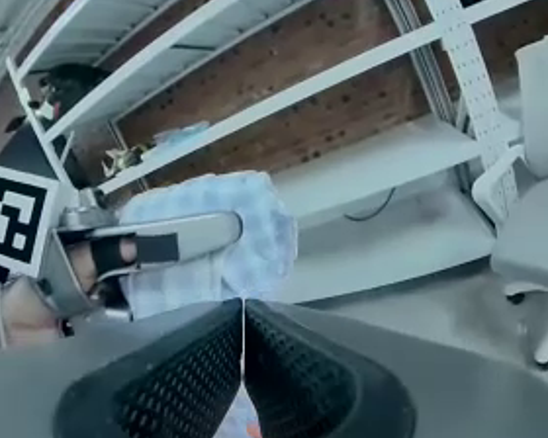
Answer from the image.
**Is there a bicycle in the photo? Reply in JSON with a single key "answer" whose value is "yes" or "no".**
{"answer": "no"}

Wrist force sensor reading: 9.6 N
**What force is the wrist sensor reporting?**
The wrist sensor is reporting a force of 9.6 N.

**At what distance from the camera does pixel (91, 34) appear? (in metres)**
1.3

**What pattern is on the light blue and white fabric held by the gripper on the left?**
A checked pattern

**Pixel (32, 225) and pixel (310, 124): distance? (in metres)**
1.6

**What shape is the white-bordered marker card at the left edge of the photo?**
The marker card is square.

